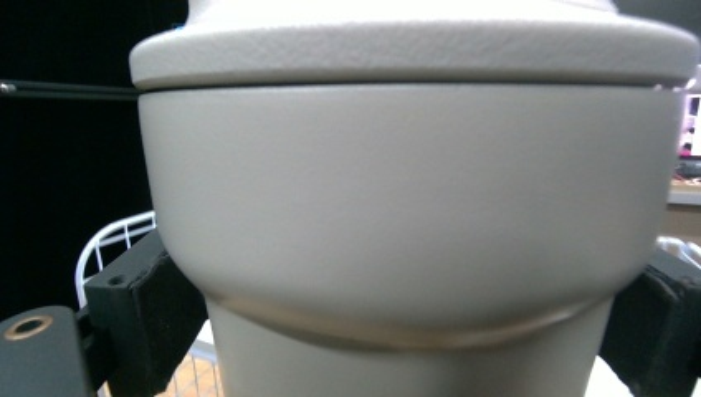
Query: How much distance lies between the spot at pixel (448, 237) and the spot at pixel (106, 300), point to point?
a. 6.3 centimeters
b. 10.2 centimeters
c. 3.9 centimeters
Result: a
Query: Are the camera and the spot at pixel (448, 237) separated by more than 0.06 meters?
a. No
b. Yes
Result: a
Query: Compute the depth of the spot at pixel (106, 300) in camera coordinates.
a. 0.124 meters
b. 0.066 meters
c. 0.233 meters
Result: b
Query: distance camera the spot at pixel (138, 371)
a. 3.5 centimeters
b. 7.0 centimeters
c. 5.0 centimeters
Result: b
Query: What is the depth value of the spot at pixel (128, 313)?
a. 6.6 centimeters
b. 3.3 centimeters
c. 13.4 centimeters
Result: a
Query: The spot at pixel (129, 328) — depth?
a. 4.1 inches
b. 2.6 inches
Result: b
